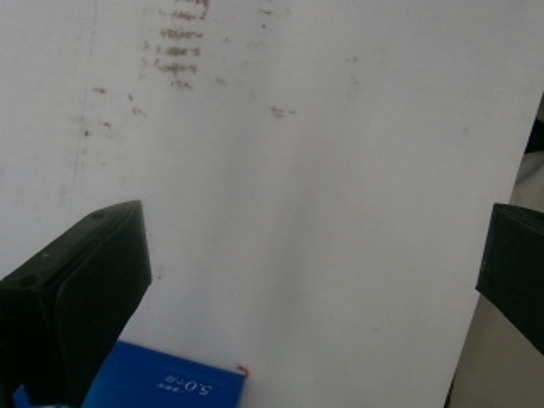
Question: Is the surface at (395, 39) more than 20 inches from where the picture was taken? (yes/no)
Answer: no

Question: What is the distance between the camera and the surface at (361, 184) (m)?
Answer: 0.247 meters

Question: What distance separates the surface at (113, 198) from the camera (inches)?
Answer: 10.5 inches

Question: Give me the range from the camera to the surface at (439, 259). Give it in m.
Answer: 0.248 meters

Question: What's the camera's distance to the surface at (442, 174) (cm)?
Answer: 24.1 centimeters

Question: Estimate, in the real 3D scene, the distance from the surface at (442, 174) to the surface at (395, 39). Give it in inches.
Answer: 3.6 inches

